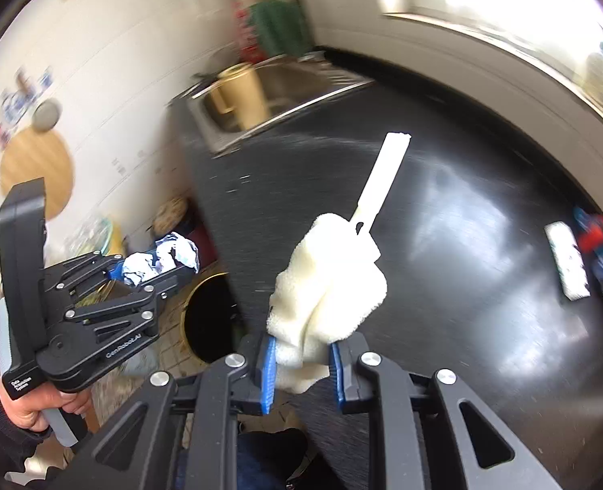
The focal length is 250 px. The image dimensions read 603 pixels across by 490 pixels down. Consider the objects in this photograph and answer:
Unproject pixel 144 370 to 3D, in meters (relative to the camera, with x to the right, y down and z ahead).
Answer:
(-0.803, 0.631, 0.949)

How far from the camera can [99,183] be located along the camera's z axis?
2.769 feet

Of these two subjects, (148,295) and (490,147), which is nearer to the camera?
(148,295)

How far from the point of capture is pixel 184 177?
1.100 m

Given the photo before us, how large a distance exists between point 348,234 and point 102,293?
1177 millimetres

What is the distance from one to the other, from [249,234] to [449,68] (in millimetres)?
476

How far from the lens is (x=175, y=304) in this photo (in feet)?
3.870

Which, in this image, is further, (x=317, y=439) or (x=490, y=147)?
(x=490, y=147)

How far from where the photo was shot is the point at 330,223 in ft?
0.322

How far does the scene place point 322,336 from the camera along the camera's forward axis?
0.089 metres

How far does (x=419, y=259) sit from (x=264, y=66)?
799 millimetres

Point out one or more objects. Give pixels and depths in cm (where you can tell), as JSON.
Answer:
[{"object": "white spotted wrapper", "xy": [566, 260]}, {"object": "white sponge brush", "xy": [321, 288], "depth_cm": 9.1}, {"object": "wad", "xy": [162, 259], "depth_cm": 17.0}]

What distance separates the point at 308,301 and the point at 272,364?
28 mm

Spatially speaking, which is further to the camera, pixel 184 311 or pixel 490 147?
pixel 184 311

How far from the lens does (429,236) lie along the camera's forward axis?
25.7 cm

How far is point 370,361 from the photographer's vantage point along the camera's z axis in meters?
0.075

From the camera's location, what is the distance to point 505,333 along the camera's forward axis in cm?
18.1

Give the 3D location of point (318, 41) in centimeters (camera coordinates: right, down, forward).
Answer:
(5.1, -65.9, 59.4)
